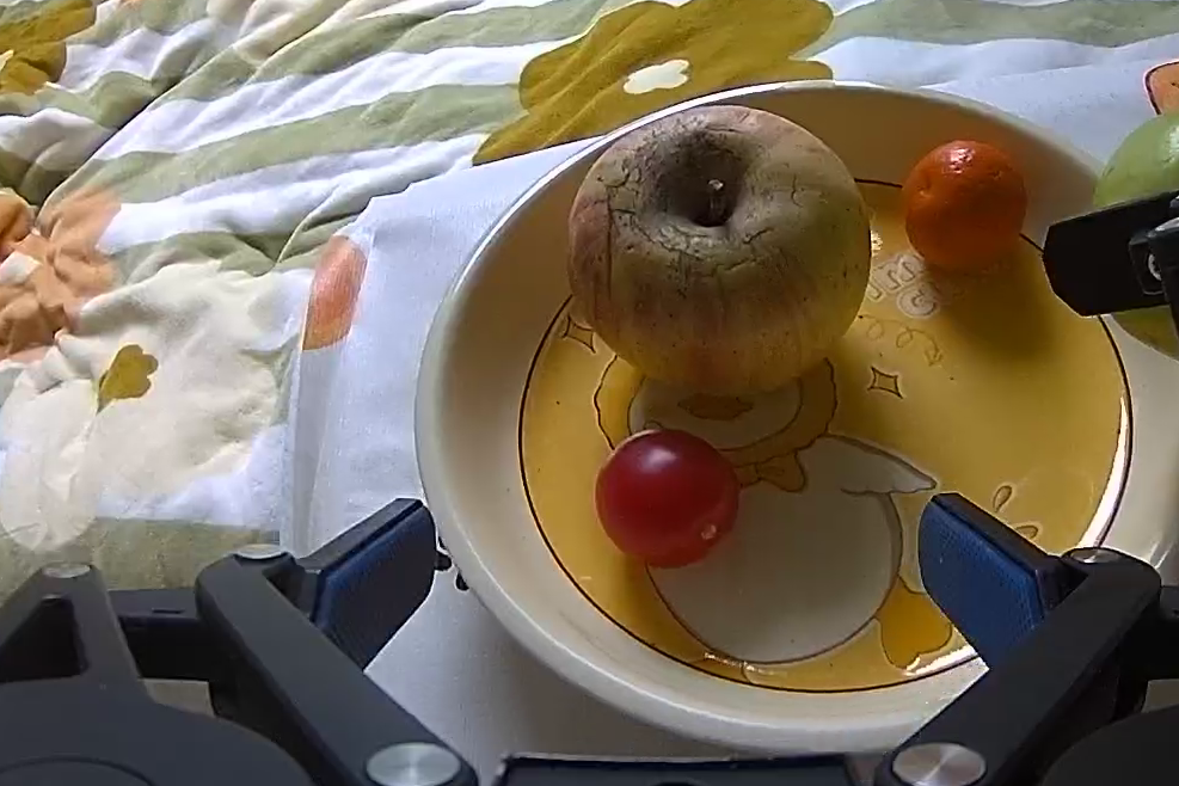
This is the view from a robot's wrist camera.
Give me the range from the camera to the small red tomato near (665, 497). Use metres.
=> 0.192 metres.
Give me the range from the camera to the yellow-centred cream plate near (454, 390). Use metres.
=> 0.218 metres.
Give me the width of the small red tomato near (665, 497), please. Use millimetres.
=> 32 millimetres.
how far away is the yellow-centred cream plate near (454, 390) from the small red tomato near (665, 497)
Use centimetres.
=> 6.3 centimetres.
